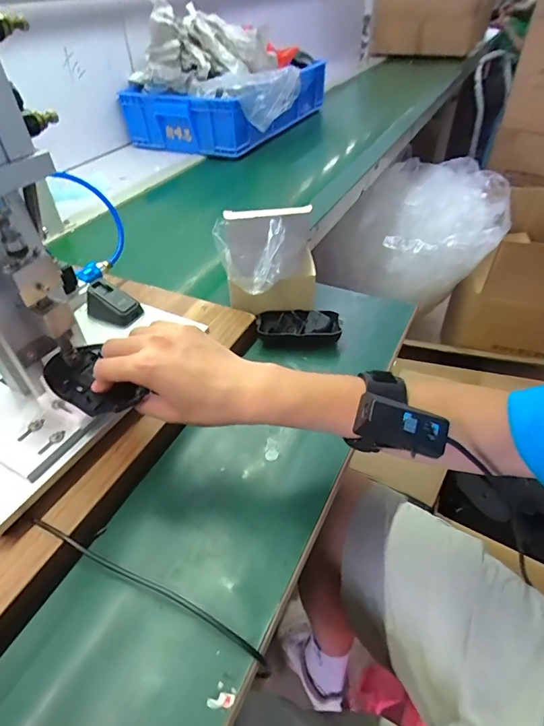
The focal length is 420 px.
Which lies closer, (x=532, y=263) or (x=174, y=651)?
(x=174, y=651)

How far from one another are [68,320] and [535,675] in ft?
1.85

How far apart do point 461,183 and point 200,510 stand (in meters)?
1.54

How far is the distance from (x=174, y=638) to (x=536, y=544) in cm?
75.0

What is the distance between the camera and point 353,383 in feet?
1.20

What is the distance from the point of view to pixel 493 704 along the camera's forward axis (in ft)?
1.34

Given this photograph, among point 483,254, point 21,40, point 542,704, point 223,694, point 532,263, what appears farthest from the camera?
point 483,254

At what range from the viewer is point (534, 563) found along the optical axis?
696 millimetres

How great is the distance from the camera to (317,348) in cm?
56.0

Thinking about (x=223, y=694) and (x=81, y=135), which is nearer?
(x=223, y=694)

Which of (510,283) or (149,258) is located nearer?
(510,283)

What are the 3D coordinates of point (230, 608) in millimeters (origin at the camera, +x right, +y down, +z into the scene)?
(-34, 199, 342)

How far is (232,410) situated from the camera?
0.34 m

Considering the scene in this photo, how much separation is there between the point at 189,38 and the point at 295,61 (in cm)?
50.4

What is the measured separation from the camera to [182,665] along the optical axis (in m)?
0.31

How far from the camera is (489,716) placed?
40.2cm

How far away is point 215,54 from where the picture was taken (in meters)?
1.09

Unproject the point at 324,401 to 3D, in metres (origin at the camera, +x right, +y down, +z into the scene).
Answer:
(0.043, 0.032, 0.350)

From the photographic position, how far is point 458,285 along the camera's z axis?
139.6 cm

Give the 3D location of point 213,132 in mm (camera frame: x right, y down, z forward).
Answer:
(-155, -614, 1124)

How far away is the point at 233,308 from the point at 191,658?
0.41 metres

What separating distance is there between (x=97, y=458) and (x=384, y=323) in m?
0.41

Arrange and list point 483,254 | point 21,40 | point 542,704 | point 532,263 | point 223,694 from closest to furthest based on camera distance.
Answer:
1. point 223,694
2. point 542,704
3. point 21,40
4. point 532,263
5. point 483,254
